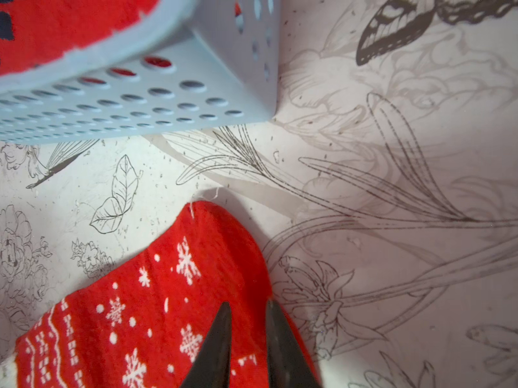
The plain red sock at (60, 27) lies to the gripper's left.
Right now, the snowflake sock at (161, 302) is 7 centimeters from the gripper tips.
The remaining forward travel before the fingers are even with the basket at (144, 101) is 4 centimeters.
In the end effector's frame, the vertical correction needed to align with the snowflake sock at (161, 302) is 3 centimeters down.
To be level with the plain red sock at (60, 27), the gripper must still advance 10 centimeters.
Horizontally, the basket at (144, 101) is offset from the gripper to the left.
